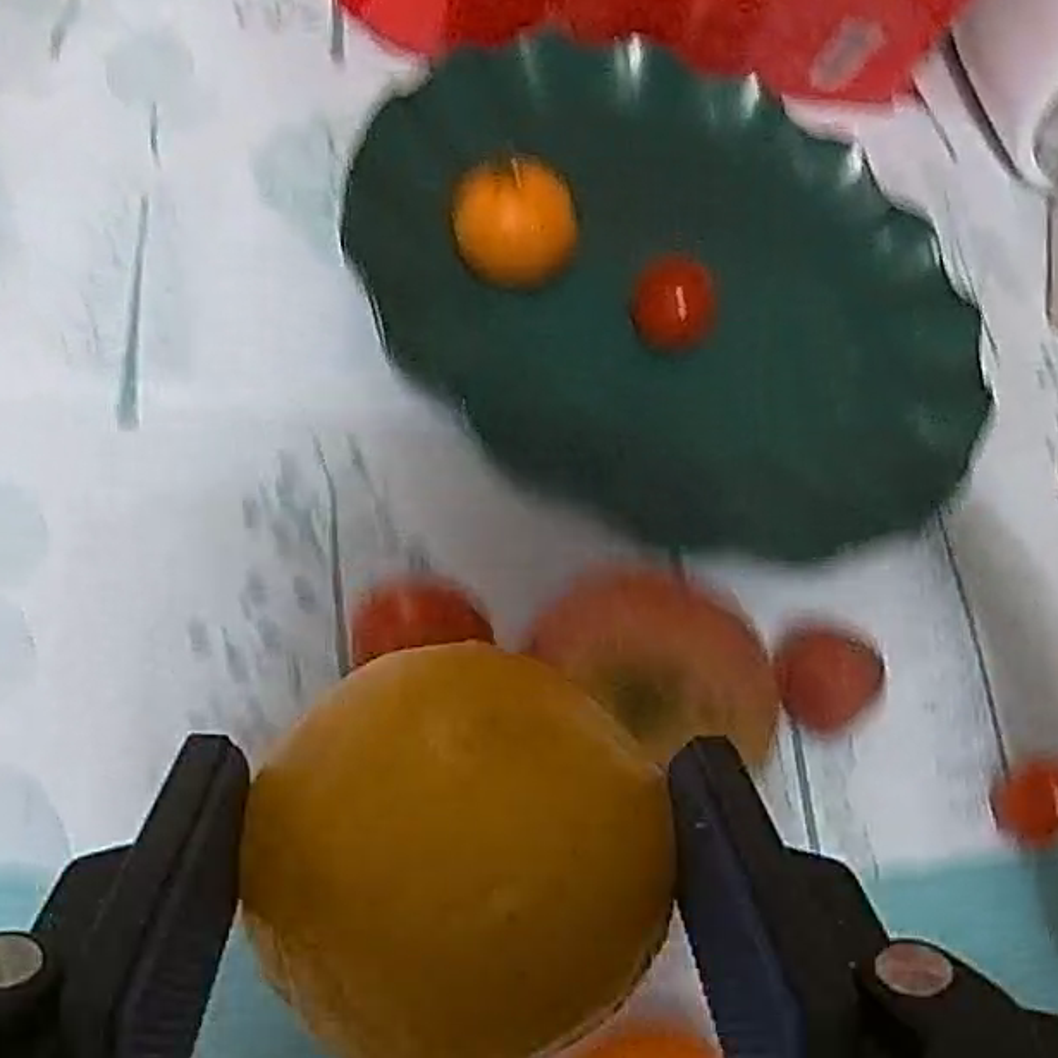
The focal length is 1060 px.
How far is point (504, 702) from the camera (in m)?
0.114
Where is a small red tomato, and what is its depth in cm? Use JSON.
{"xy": [406, 616], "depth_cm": 26.1}
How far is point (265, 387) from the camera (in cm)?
31.8
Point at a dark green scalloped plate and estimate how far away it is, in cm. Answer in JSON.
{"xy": [826, 422], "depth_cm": 35.4}
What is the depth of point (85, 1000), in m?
0.077
